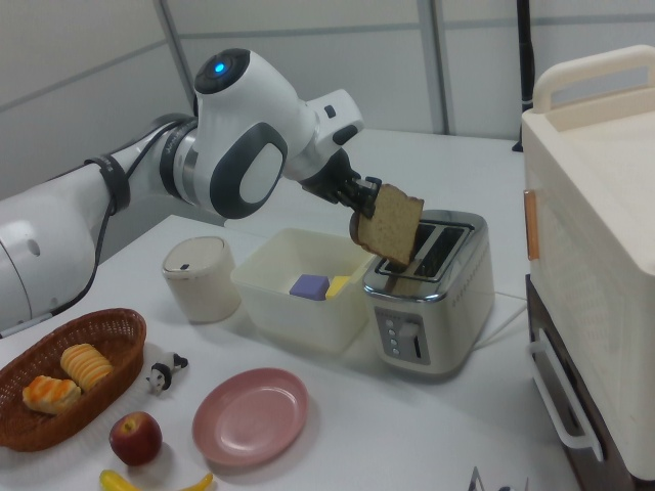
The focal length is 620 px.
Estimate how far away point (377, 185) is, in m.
0.848
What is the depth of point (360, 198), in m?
0.904
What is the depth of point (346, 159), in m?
0.829
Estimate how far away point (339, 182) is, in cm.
82.5
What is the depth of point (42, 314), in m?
0.547
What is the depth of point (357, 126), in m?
0.763
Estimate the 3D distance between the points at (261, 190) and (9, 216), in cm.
26.0
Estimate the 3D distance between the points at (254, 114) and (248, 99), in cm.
1.8
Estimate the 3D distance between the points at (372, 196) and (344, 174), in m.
0.053
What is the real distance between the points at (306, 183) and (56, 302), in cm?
36.6
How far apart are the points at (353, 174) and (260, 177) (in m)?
0.191
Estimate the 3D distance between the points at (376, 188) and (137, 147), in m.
0.315
